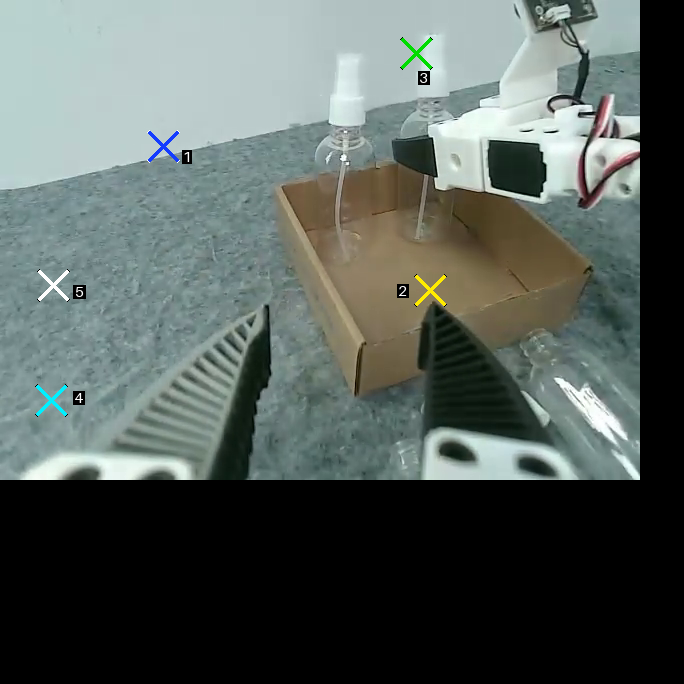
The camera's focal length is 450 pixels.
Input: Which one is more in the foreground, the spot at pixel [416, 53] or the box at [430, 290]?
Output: Checking the spot at pixel [416, 53] against the box at [430, 290], the one with less depth is the box at [430, 290].
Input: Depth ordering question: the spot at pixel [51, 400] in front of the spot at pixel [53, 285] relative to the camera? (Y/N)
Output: Y
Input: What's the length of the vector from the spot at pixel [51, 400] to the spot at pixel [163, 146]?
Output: The segment joining the spot at pixel [51, 400] and the spot at pixel [163, 146] has a length of 28.4 centimeters.
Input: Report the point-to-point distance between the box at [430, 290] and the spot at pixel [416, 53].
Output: The direct distance between the box at [430, 290] and the spot at pixel [416, 53] works out to 32.2 centimeters.
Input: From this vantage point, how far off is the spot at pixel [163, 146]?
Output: The z-distance from the camera to the spot at pixel [163, 146] is 46.9 centimeters.
